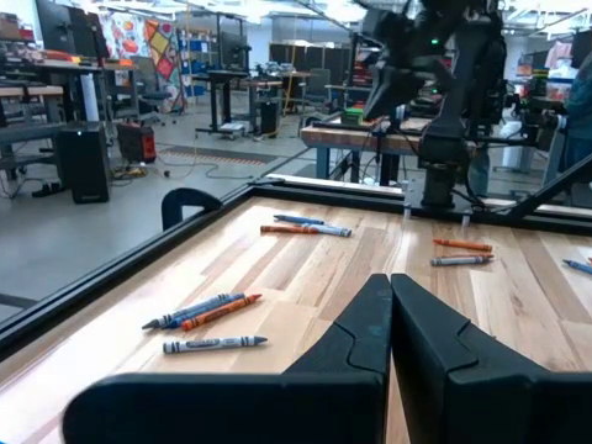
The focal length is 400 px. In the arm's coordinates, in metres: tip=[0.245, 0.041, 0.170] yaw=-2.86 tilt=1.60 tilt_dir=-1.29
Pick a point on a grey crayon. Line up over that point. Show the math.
Grey crayon: pixel (225, 297)
Going straight down, the gripper lands: below the picture
Error right in the picture ≈ -0.146 m
Error up in the picture ≈ 0.295 m
Picture right, in the arm's axes = (cos(yaw), sin(yaw)) = (cos(-2.86), sin(-2.86)) = (-0.961, -0.278)
Picture up, in the arm's axes = (-sin(yaw), cos(yaw)) = (0.278, -0.961)
Move = error right · picture right + error up · picture up = -0.146 · (-0.961, -0.278) + 0.295 · (0.278, -0.961) = (0.222, -0.243) m
Goal = tip + move = (0.245, 0.041) + (0.222, -0.243) = (0.467, -0.202) m
Distance to move = √(0.222² + (-0.243)²) = 0.329 m
Lined up to begin with (within 0.02 m)? 0.329 ≥ 0.02, so no
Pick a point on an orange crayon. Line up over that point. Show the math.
Orange crayon: pixel (209, 316)
Going straight down, the gripper lands: below the picture
Error right in the picture ≈ -0.152 m
Error up in the picture ≈ 0.260 m
Picture right, in the arm's axes = (cos(yaw), sin(yaw)) = (cos(-2.86), sin(-2.86)) = (-0.961, -0.278)
Picture up, in the arm's axes = (-sin(yaw), cos(yaw)) = (0.278, -0.961)
Move = error right · picture right + error up · picture up = -0.152 · (-0.961, -0.278) + 0.260 · (0.278, -0.961) = (0.218, -0.208) m
Goal = tip + move = (0.245, 0.041) + (0.218, -0.208) = (0.463, -0.167) m
Distance to move = √(0.218² + (-0.208)²) = 0.301 m
Lined up to begin with (within 0.02 m)? 0.301 ≥ 0.02, so no
